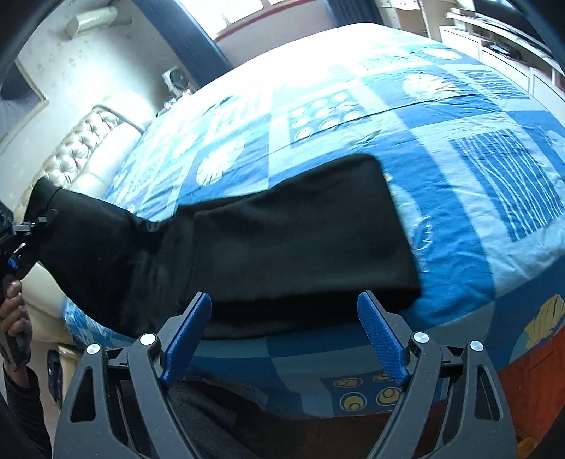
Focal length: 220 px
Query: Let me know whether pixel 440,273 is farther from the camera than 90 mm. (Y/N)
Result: Y.
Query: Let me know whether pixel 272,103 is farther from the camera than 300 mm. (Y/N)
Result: Y.
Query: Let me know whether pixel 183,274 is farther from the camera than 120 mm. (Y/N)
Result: Y.
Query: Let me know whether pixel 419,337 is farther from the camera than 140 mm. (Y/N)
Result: N.
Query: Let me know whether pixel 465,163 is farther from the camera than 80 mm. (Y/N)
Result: Y.
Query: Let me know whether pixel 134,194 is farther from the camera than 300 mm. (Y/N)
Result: Y.
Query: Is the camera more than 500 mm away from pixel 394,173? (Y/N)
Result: N.
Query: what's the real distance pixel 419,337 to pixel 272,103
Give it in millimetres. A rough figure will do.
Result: Straight line: 570 mm.
